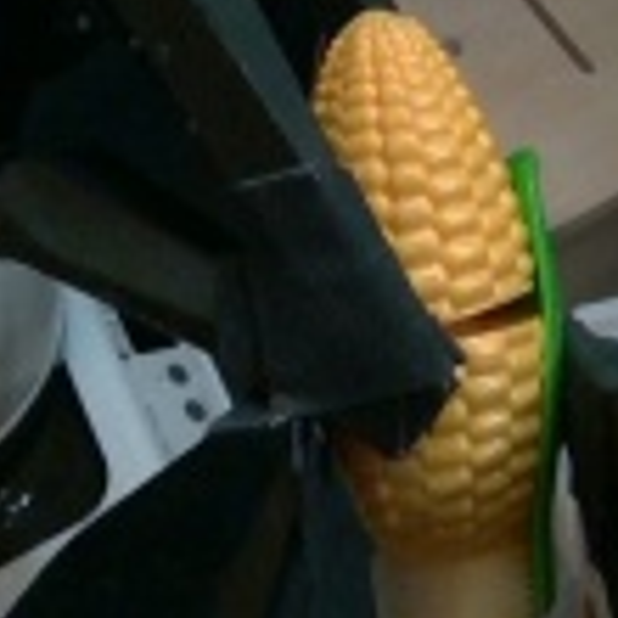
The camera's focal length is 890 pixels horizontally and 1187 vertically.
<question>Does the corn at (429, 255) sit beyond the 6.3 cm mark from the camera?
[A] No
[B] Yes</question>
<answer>[B] Yes</answer>
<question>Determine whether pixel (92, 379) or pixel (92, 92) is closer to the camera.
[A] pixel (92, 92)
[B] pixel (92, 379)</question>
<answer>[B] pixel (92, 379)</answer>
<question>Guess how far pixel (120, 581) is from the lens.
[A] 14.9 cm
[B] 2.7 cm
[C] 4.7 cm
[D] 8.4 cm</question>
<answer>[D] 8.4 cm</answer>
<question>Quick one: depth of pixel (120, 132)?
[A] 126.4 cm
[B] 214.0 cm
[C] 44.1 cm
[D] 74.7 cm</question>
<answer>[C] 44.1 cm</answer>
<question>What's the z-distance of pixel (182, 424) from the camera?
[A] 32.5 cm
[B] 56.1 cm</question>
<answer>[A] 32.5 cm</answer>
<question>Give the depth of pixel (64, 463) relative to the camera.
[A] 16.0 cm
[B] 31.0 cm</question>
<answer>[B] 31.0 cm</answer>
